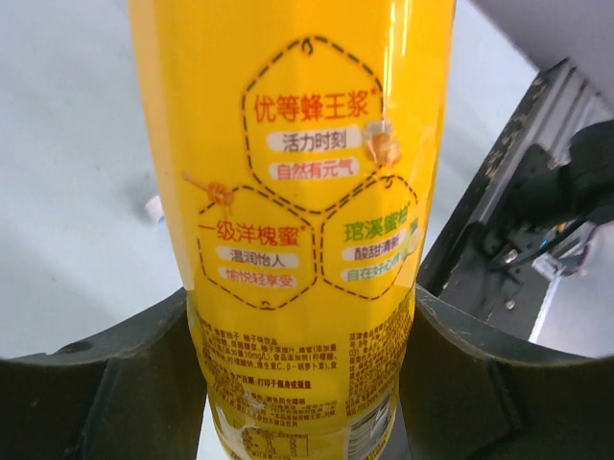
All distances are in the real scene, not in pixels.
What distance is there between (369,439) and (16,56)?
38.2 cm

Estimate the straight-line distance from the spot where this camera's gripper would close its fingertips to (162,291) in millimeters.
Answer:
187

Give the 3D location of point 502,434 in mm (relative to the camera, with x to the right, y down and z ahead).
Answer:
(32, 34, 63)

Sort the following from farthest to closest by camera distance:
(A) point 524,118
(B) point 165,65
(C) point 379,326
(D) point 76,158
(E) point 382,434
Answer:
(A) point 524,118
(D) point 76,158
(E) point 382,434
(C) point 379,326
(B) point 165,65

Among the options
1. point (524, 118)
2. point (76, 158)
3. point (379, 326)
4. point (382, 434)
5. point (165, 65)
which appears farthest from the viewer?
point (524, 118)

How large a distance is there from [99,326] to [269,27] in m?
0.28

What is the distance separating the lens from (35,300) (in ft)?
0.86

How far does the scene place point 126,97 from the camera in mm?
326

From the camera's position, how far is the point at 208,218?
7.0 centimetres

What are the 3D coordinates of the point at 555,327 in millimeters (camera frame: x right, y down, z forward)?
(285, 109, 431)

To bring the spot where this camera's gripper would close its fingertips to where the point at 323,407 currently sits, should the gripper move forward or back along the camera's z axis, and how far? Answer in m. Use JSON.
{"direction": "back", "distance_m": 0.061}

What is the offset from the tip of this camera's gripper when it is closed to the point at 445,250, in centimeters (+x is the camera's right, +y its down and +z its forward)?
(15.1, 0.2, 26.4)

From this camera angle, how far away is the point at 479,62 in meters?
0.52

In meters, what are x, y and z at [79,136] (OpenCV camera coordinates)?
(-0.189, -0.079, 0.304)

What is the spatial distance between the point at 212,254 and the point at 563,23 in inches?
28.12

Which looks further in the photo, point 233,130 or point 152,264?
point 152,264

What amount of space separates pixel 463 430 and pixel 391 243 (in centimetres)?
4.0

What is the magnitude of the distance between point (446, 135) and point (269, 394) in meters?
0.44

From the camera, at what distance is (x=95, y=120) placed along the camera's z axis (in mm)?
311

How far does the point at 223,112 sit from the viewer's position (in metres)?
0.06

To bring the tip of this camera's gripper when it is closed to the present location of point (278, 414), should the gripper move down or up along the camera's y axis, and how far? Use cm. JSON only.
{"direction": "down", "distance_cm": 2.5}

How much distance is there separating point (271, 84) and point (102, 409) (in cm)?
6.0

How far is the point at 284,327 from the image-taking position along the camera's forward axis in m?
0.08

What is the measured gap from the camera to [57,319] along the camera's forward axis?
26.4cm

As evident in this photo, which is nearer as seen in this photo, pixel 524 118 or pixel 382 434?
pixel 382 434

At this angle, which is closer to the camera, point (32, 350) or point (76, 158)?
point (32, 350)

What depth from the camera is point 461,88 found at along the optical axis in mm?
489
